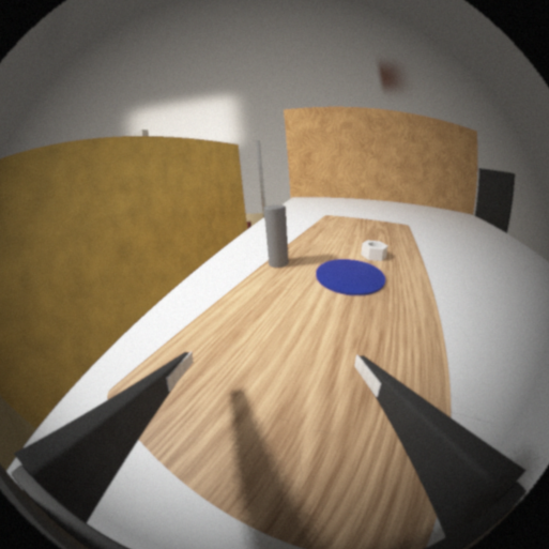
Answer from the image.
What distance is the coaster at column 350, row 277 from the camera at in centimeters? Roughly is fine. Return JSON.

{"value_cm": 26}

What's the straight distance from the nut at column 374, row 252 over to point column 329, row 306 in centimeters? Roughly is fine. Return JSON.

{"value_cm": 15}

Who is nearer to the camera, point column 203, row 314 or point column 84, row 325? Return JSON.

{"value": "point column 203, row 314"}

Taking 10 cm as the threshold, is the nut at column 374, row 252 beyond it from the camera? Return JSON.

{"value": true}

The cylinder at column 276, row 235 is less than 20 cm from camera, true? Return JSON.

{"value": false}

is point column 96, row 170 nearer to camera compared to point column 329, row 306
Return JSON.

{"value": false}

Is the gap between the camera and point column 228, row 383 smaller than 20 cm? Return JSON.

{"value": true}

